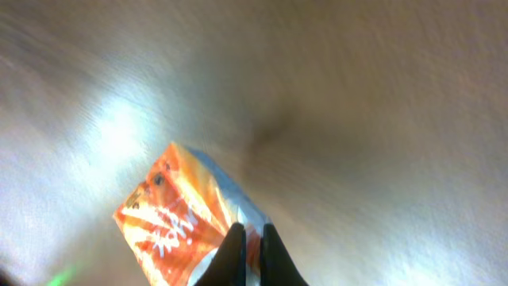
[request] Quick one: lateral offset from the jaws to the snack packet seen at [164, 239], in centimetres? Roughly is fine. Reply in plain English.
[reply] I need to move sideways to line up with the snack packet seen at [164, 239], and the move is 4 centimetres to the left.
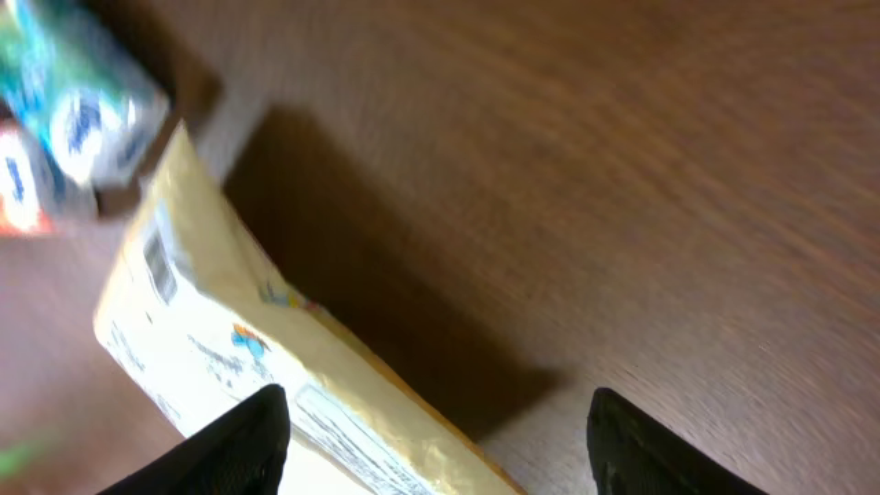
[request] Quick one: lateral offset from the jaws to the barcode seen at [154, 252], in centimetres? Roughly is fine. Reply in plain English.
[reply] I need to move sideways to line up with the barcode seen at [154, 252], and the move is 10 centimetres to the left.
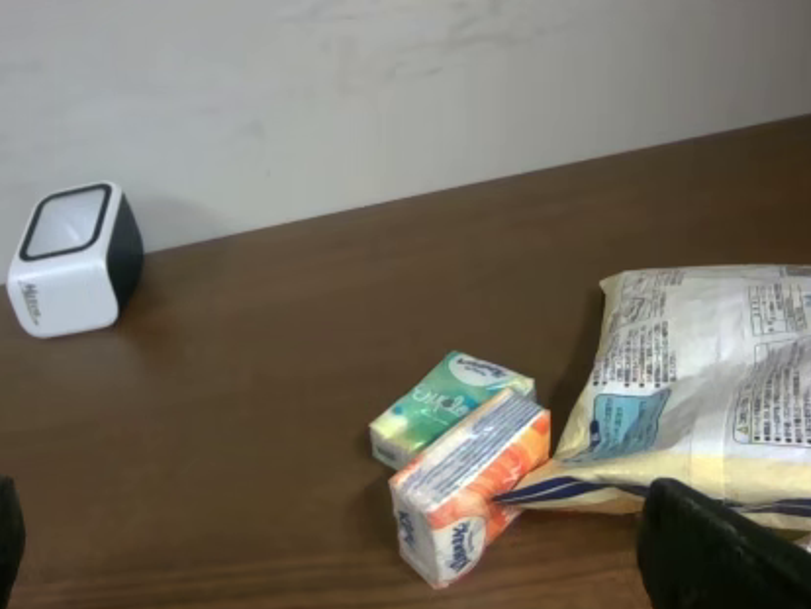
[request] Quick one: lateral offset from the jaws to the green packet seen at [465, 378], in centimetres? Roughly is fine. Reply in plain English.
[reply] I need to move sideways to line up with the green packet seen at [465, 378], and the move is 7 centimetres to the right.
